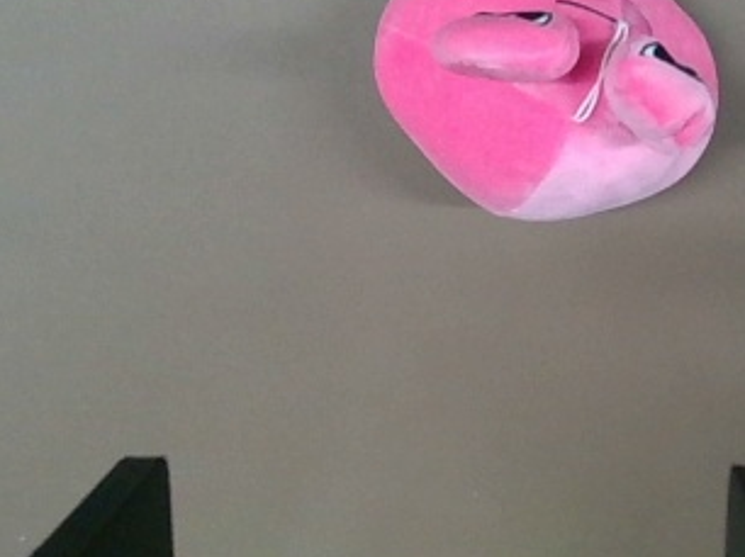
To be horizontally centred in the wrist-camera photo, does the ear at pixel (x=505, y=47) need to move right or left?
left
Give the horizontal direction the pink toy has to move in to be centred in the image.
left
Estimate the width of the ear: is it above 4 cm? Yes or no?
no
